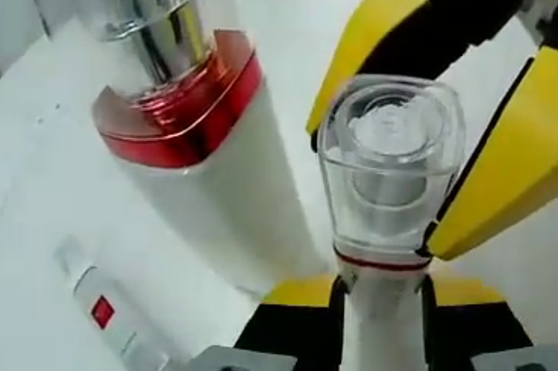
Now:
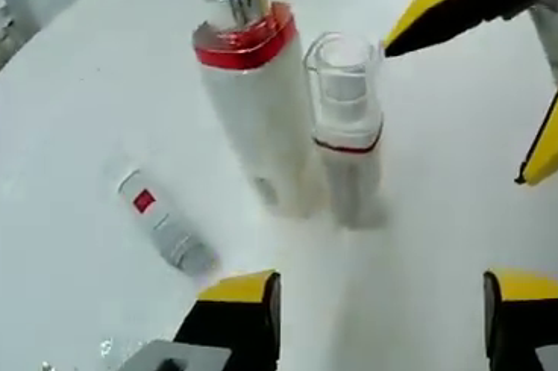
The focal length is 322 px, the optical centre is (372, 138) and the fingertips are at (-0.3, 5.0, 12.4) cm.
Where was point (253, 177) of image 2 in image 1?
[235, 284]
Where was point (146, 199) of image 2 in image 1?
[105, 309]
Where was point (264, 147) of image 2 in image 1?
[241, 261]
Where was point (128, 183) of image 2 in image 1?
[83, 285]
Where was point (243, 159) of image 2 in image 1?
[214, 265]
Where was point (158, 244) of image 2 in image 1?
out of view
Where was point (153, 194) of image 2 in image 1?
[112, 303]
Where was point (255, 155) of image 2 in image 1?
[228, 261]
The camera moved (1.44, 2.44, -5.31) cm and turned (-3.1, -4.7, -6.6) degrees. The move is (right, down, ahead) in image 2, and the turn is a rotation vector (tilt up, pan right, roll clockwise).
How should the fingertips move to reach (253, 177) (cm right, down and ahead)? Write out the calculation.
Same point in image 1: (235, 284)
Lens distortion: too large to triangulate
Depth by eye ≈ 17.3 cm
Right of the camera ≈ -6.8 cm
Down from the camera ≈ 2.2 cm
From the fingertips = (right, down, depth) - fingertips = (-6.8, 2.2, 17.3) - (-0.3, 5.0, 12.4) = (-6.5, -2.8, 4.9) cm
Would the fingertips close on that exact spot? no
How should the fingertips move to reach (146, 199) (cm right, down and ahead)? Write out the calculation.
Same point in image 1: (105, 309)
Lens distortion: too large to triangulate
Depth by eye ≈ 17.1 cm
Right of the camera ≈ -15.0 cm
Down from the camera ≈ 4.0 cm
From the fingertips = (right, down, depth) - fingertips = (-15.0, 4.0, 17.1) - (-0.3, 5.0, 12.4) = (-14.7, -1.0, 4.7) cm
Would the fingertips close on that exact spot? no
